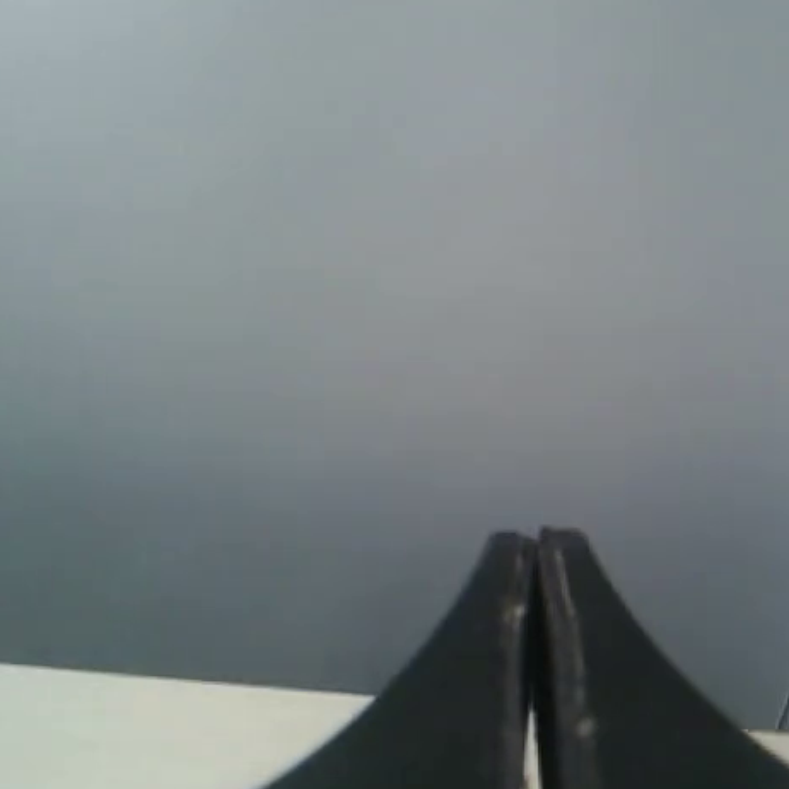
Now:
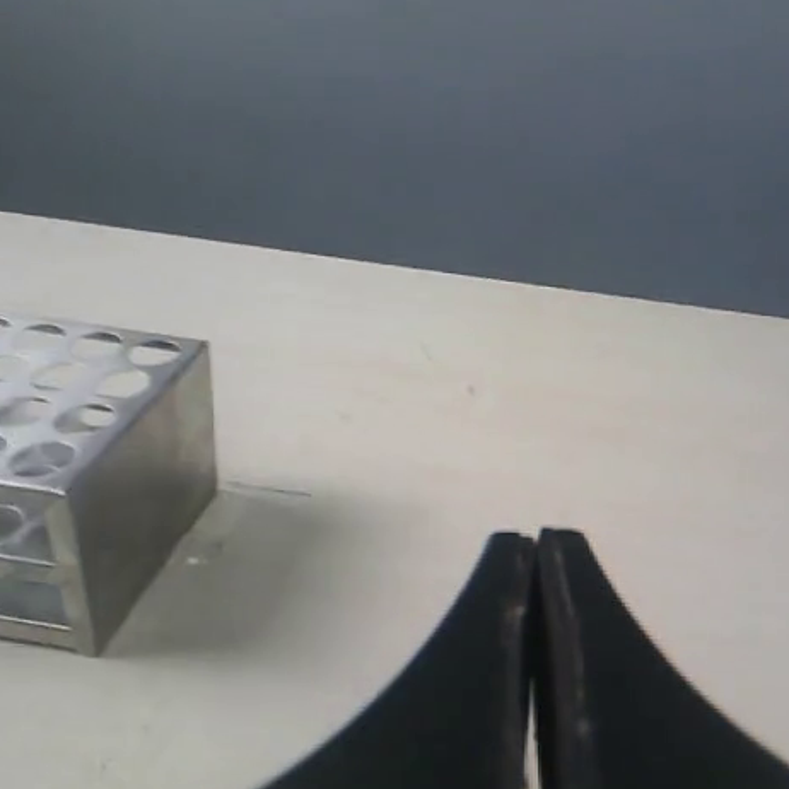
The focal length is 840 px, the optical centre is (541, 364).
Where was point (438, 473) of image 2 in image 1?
out of view
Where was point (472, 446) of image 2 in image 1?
out of view
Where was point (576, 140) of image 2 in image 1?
[419, 513]
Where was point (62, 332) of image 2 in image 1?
out of view
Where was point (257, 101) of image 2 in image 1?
[94, 482]
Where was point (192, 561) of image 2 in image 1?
out of view
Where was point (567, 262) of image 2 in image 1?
[413, 630]
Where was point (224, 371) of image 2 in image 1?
out of view
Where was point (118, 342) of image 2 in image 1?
out of view
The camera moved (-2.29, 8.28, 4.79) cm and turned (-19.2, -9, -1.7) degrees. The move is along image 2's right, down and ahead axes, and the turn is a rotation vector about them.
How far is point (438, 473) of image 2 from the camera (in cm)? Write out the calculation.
Same point in image 1: out of view, so can't triangulate
Depth by eye ≈ 45.7 cm
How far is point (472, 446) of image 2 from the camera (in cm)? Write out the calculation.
Same point in image 1: out of view, so can't triangulate
Depth by eye ≈ 48.2 cm
